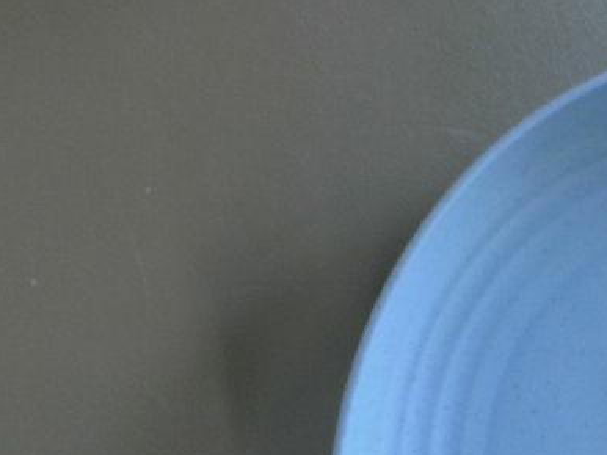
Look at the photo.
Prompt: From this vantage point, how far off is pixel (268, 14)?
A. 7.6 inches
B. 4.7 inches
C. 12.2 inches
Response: A

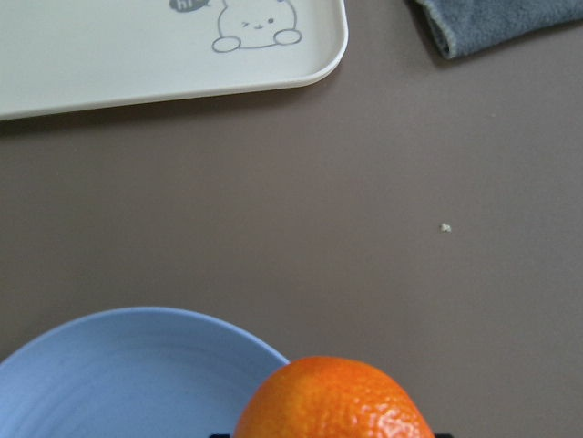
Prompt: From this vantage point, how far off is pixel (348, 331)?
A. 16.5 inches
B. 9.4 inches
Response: B

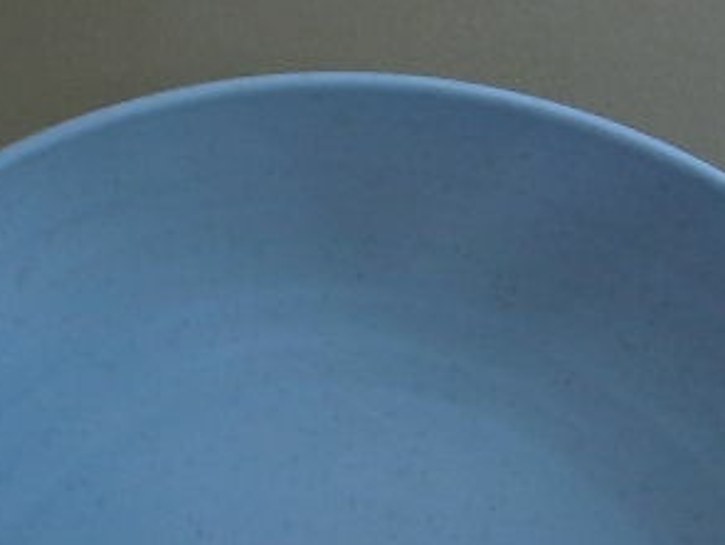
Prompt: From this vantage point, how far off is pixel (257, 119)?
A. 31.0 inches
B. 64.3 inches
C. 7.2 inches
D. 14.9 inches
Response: C

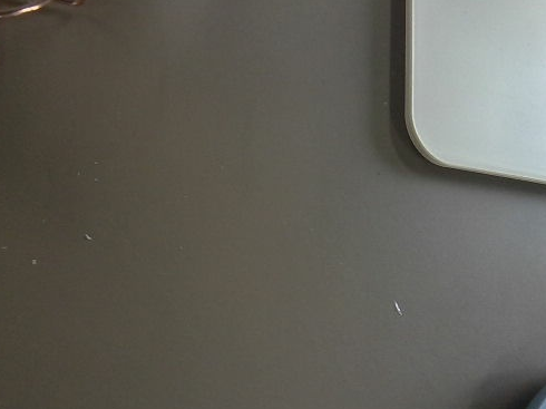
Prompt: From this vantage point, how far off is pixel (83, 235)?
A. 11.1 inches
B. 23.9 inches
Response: A

